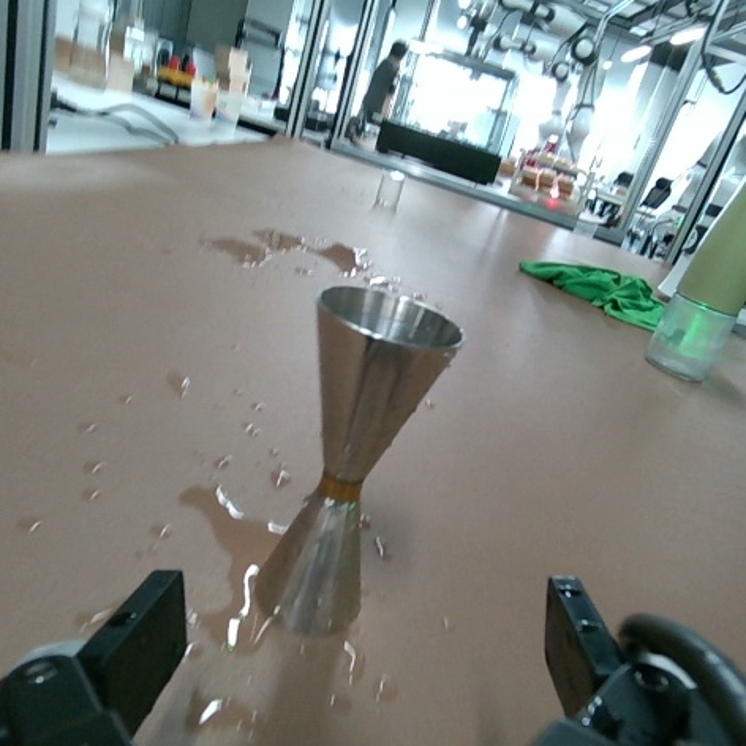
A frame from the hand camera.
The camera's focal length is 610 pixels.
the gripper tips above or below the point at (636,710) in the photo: above
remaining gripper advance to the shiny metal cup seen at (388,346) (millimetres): 13
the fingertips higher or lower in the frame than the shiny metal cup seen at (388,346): lower
